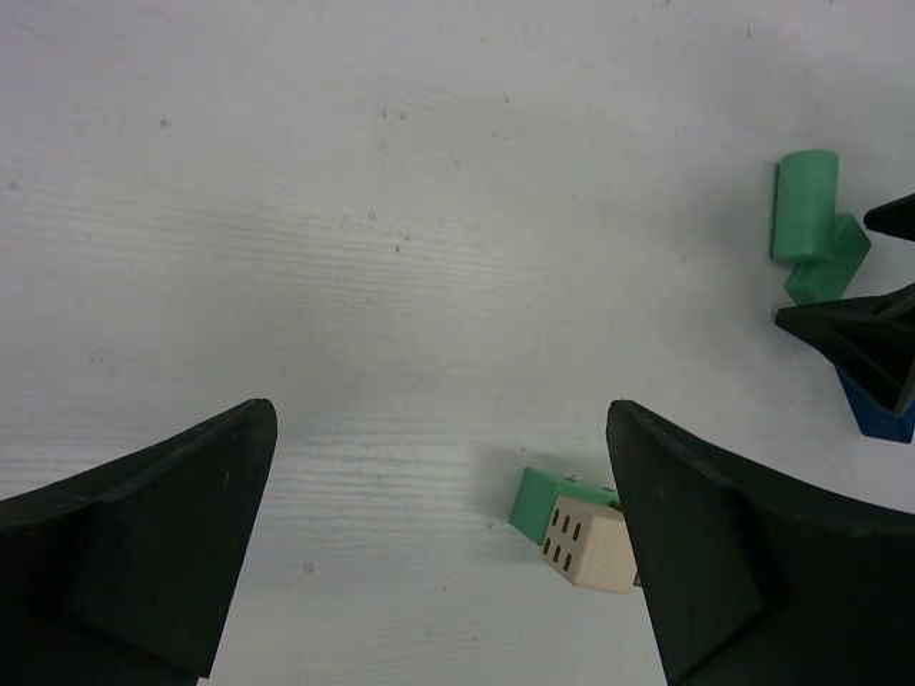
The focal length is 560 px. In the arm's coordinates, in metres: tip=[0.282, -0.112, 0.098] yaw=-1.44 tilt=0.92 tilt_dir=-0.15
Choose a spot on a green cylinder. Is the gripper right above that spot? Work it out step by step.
Green cylinder: at (808, 172)
Going straight down, the gripper lands at: (366, 409)
Offset right in the image ≈ 0.242 m
Offset up in the image ≈ 0.128 m
Image right, in the arm's axes = (cos(yaw), sin(yaw)) = (cos(-1.44), sin(-1.44)) = (0.130, -0.991)
Image up, in the arm's axes = (-sin(yaw), cos(yaw)) = (0.991, 0.130)
Move = offset right × image right + offset up × image up = 0.242 × (0.130, -0.991) + 0.128 × (0.991, 0.130) = (0.158, -0.223) m
New position = tip + move = (0.282, -0.112) + (0.158, -0.223) = (0.440, -0.335) m
Length of the move = √(0.158² + (-0.223)²) = 0.273 m
Lined up (within 0.02 m)? 0.273 ≥ 0.02, so no
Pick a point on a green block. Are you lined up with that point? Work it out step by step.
Green block: at (538, 492)
Going straight down, the gripper lands at: (366, 409)
Offset right in the image ≈ 0.078 m
Offset up in the image ≈ -0.038 m
Image right, in the arm's axes = (cos(yaw), sin(yaw)) = (cos(-1.44), sin(-1.44)) = (0.130, -0.991)
Image up, in the arm's axes = (-sin(yaw), cos(yaw)) = (0.991, 0.130)
Move = offset right × image right + offset up × image up = 0.078 × (0.130, -0.991) + (-0.038) × (0.991, 0.130) = (-0.028, -0.082) m
New position = tip + move = (0.282, -0.112) + (-0.028, -0.082) = (0.254, -0.194) m
Length of the move = √((-0.028)² + (-0.082)²) = 0.087 m
Lined up (within 0.02 m)? 0.087 ≥ 0.02, so no
